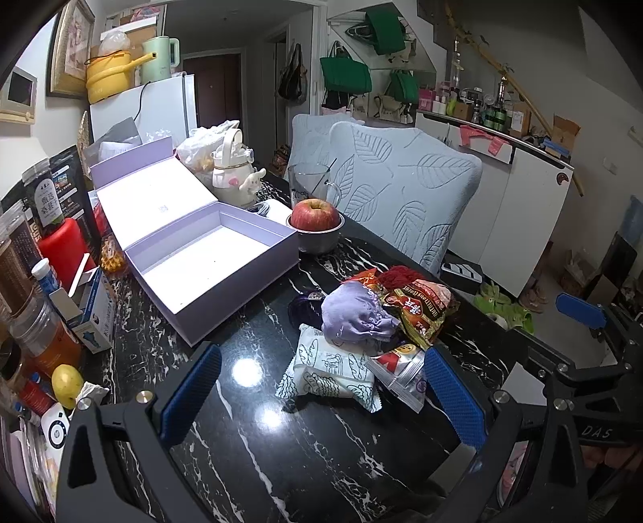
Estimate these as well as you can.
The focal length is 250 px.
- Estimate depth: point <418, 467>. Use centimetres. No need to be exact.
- 17 cm
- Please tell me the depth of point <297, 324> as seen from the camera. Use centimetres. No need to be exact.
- 29 cm
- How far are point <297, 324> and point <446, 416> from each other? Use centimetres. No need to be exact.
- 20 cm
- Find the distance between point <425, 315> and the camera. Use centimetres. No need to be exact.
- 23 cm
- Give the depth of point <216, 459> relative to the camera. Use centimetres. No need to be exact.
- 17 cm
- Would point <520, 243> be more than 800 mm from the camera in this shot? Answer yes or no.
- Yes
